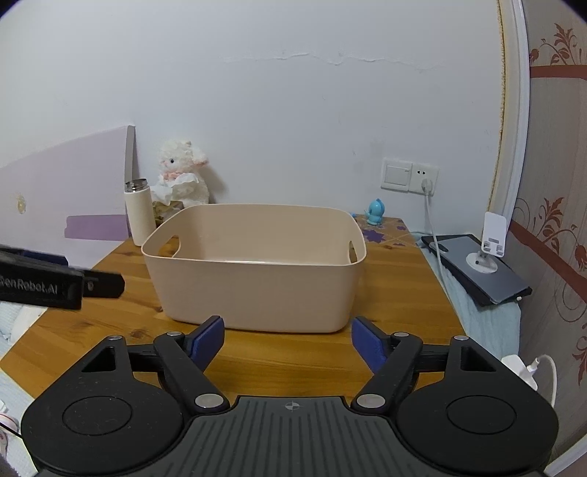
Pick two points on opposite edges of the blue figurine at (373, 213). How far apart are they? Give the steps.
Physical size ≈ 7.3 cm
Opposite edges: (371, 225), (377, 198)
Apparent size = √((377 - 371)² + (225 - 198)²) = 28 px
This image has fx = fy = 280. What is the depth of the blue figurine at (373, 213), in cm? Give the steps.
Depth = focal length · physical size / apparent size = 280 · 7.3 / 28 = 73.0 cm
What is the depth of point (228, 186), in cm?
78.7
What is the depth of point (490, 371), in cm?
6.3
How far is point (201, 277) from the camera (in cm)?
30.3
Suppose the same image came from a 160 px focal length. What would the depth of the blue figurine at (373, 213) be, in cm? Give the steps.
Depth = focal length · physical size / apparent size = 160 · 7.3 / 28 = 41.7 cm
